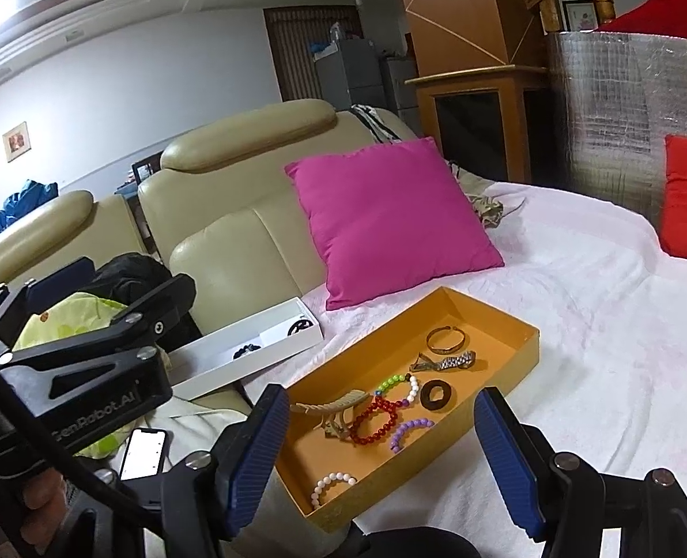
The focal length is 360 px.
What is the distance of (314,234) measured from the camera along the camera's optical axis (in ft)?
2.46

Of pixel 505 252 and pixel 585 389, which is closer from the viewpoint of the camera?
pixel 585 389

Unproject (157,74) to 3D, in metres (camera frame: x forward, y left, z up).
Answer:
(3.273, 2.258, 2.421)

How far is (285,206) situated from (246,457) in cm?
78.7

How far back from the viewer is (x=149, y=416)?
527mm

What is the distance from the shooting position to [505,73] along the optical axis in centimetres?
86.1

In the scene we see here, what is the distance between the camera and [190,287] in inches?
6.47

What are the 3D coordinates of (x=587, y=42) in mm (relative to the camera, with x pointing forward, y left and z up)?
(724, -729, 764)

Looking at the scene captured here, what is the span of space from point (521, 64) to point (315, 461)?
1.17 metres

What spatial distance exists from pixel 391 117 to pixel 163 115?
3532 millimetres

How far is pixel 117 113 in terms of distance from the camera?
3.16 m

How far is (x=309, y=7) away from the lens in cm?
399.2

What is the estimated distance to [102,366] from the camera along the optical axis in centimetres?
9.6

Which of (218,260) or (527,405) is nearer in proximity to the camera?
(527,405)

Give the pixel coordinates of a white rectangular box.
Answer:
(252, 346)

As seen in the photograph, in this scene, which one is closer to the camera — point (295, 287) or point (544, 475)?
point (544, 475)

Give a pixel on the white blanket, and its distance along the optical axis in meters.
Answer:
(633, 352), 0.384 meters

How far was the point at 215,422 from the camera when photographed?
20.53 inches

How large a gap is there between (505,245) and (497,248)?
0.077ft
